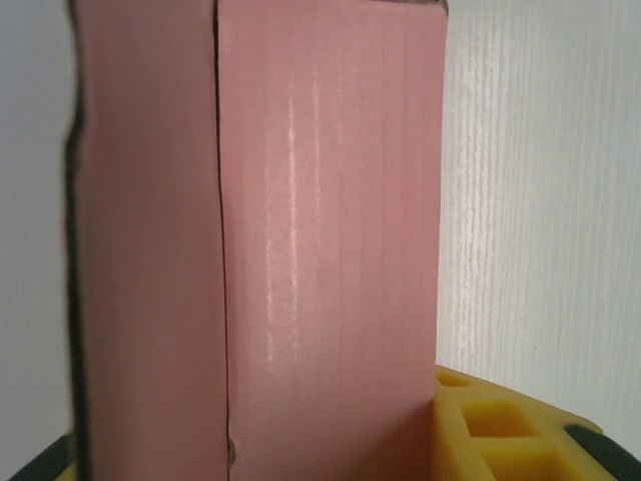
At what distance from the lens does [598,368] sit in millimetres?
189

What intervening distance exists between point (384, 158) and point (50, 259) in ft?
0.520

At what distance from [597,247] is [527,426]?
0.154 meters

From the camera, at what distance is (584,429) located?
0.061 m

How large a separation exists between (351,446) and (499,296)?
13.8 cm

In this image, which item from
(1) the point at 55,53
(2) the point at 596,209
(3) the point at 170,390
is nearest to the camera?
(3) the point at 170,390

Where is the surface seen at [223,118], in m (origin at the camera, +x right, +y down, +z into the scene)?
(-0.014, -0.018, 0.057)

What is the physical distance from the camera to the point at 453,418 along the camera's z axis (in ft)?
0.219

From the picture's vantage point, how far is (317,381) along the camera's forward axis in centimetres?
6.4

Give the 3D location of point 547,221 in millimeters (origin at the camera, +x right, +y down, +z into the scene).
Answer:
(104, -8, 177)

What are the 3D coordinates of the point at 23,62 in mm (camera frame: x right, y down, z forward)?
(-116, -70, 153)

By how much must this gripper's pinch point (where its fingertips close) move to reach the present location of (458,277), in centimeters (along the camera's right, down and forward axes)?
(6.2, -1.8, 8.4)

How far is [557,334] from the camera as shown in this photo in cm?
18.5

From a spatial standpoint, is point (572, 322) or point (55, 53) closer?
point (55, 53)

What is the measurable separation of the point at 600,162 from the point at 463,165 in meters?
0.064

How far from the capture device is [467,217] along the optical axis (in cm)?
17.4

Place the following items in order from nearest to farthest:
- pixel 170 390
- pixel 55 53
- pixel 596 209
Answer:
pixel 170 390 < pixel 55 53 < pixel 596 209

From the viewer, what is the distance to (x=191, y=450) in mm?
59

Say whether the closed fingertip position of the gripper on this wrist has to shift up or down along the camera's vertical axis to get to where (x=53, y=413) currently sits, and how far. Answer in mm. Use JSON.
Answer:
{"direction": "down", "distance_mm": 41}

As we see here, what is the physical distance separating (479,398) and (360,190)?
0.044m

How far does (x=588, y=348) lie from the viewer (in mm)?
187

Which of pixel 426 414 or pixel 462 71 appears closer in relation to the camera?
pixel 426 414

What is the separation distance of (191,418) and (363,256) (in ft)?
0.119

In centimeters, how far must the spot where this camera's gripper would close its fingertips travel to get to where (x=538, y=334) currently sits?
13.7

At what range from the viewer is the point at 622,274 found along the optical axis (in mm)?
183

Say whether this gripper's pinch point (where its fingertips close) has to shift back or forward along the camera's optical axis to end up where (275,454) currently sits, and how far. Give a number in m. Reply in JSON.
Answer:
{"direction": "back", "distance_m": 0.030}

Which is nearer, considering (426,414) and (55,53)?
(426,414)
